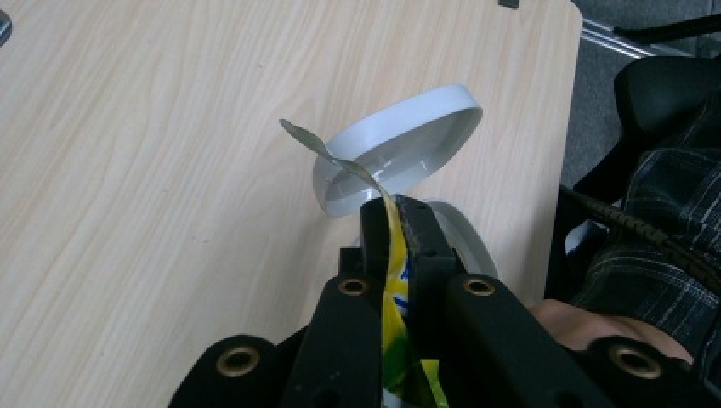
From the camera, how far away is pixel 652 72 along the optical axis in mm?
353

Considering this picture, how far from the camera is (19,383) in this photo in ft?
0.806

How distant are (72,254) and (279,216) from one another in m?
0.153

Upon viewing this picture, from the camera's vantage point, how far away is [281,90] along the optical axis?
0.325m

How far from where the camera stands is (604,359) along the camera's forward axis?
0.058 metres

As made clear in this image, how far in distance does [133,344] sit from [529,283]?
0.307 m

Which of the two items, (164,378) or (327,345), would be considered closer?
(327,345)

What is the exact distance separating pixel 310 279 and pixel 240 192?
3.52 inches

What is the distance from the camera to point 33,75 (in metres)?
0.303

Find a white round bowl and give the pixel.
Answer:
(400, 148)

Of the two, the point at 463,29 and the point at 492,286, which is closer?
the point at 492,286

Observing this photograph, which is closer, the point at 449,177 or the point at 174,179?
the point at 174,179

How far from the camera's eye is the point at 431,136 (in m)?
0.168

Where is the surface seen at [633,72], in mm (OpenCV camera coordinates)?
(263, -127, 353)

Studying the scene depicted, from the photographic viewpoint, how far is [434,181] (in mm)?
320

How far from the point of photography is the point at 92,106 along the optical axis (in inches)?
11.87

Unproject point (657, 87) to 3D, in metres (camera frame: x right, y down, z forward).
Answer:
(0.282, -0.111, 0.348)

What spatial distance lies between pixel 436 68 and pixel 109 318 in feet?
1.115
